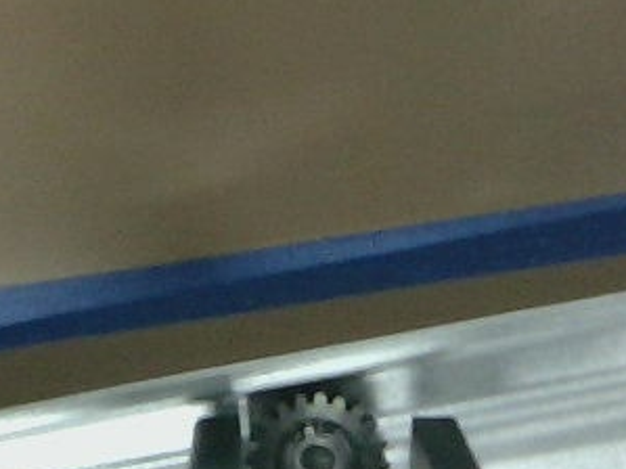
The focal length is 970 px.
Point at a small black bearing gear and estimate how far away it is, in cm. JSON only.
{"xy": [317, 455], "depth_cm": 14.4}
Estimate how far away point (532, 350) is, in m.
0.15
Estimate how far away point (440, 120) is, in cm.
15.8
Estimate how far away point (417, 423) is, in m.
0.15
